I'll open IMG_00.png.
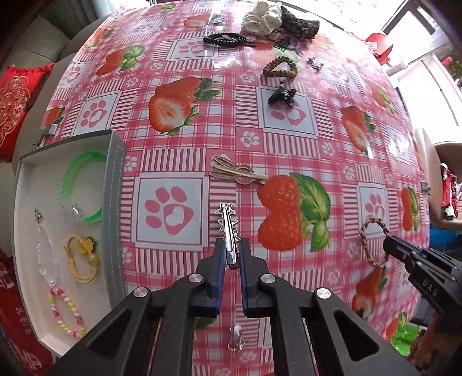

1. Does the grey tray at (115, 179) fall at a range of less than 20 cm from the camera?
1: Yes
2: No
1
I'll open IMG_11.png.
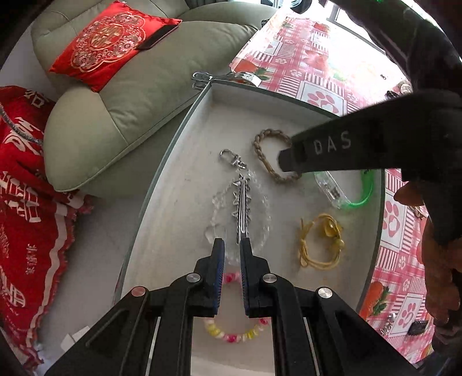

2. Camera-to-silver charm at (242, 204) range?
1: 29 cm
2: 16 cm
2
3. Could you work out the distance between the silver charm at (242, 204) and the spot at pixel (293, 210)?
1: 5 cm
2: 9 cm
1
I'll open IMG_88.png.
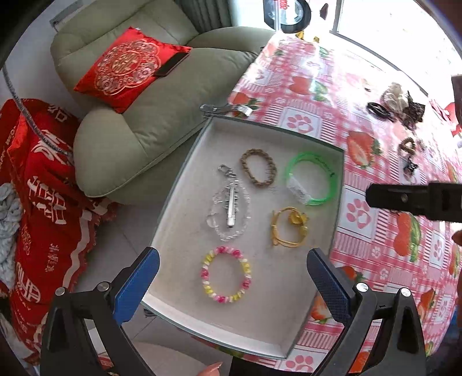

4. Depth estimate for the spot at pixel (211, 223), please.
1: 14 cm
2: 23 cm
2
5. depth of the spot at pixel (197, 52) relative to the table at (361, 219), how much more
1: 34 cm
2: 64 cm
1
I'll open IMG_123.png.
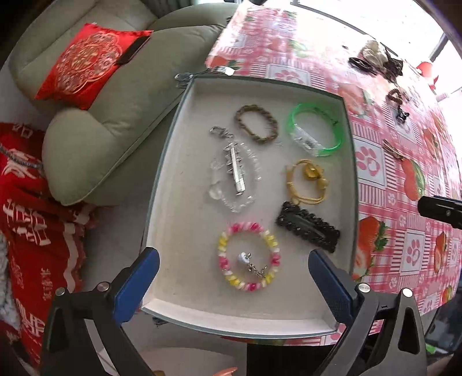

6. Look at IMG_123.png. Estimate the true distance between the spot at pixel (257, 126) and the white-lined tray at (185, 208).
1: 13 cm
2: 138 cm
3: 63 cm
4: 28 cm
1
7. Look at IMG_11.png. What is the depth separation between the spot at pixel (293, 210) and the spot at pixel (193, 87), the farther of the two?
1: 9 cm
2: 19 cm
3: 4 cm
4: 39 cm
1
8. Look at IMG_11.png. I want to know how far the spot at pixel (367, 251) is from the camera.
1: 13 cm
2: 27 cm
1
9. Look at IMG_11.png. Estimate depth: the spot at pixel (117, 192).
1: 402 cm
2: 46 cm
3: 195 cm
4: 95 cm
2
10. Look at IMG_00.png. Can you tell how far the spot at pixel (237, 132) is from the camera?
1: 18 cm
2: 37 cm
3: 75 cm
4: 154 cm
1
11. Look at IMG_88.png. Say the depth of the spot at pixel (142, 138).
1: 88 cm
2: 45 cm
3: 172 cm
2
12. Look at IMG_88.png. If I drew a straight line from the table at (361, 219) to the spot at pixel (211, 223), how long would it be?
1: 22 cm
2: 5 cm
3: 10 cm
1
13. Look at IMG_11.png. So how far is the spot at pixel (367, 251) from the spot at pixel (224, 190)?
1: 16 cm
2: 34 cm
1
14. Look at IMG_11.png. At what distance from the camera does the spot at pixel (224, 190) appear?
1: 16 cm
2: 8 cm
1
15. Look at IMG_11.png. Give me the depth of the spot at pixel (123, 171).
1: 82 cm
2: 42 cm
2
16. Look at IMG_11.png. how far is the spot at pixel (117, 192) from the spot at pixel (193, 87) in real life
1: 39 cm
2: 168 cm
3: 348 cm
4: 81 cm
1
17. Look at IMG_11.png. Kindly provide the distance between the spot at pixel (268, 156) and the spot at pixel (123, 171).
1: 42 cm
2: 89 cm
1
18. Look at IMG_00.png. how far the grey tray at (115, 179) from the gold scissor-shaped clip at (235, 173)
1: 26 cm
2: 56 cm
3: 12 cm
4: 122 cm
3
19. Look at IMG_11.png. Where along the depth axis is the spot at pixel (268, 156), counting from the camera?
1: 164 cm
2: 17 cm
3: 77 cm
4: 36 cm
2
